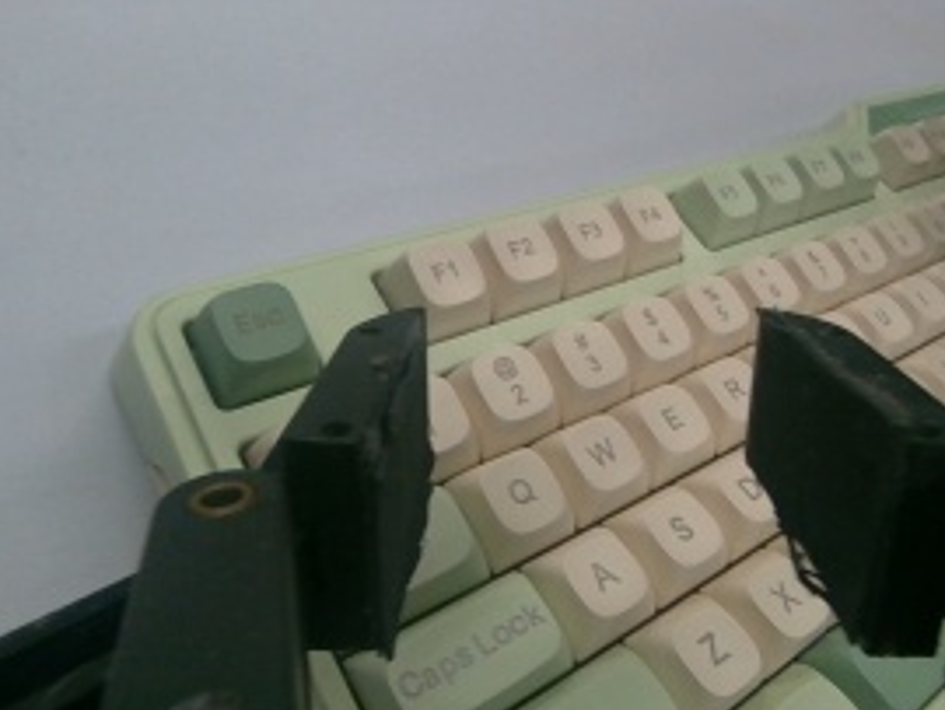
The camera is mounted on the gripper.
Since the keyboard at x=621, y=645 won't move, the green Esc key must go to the right in the image to meet it.
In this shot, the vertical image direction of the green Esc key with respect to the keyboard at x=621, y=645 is up.
